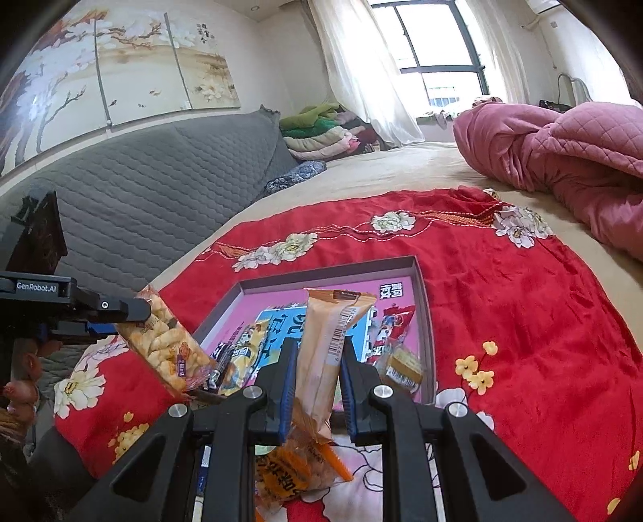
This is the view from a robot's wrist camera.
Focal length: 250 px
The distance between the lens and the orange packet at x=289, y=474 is 13.7 centimeters.
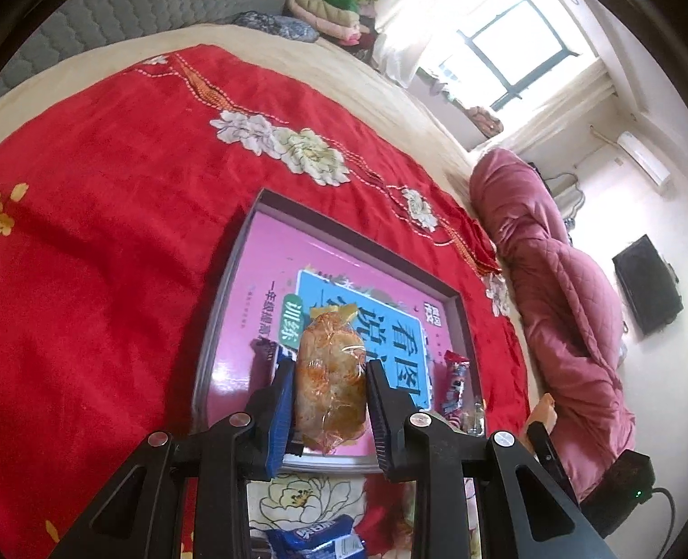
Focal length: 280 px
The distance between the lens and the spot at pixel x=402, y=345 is 29.1 centimeters.
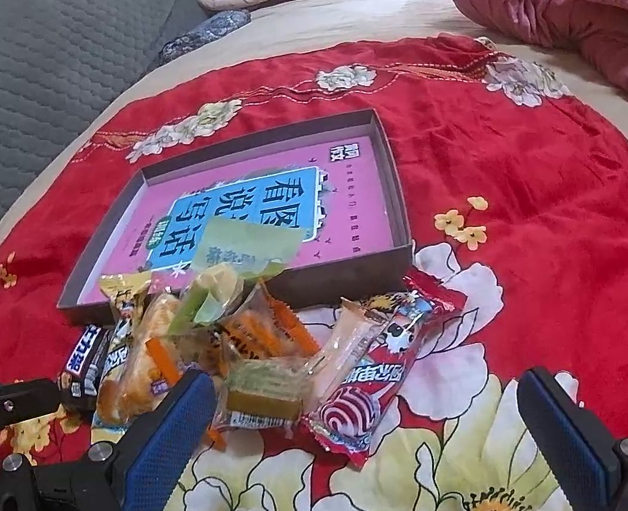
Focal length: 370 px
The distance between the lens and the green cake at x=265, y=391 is 16.5 centimeters.
